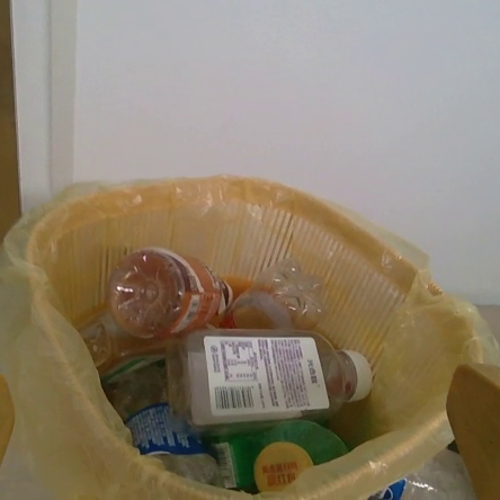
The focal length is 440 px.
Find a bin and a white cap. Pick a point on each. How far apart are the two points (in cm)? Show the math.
Bin: pixel (387, 313), depth ≈ 32.8 cm
White cap: pixel (363, 381), depth ≈ 33.7 cm
Gap across the image ≈ 5.6 cm
Depth gap = 33.7 - 32.8 = 0.9 cm
Distance = √(gap across the image² + depth gap²) = √(5.6² + 0.9²) = 5.7 cm
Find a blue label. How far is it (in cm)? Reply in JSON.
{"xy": [154, 431], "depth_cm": 30.3}
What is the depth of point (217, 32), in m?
0.491
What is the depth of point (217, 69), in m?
0.515
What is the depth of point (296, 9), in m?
0.491
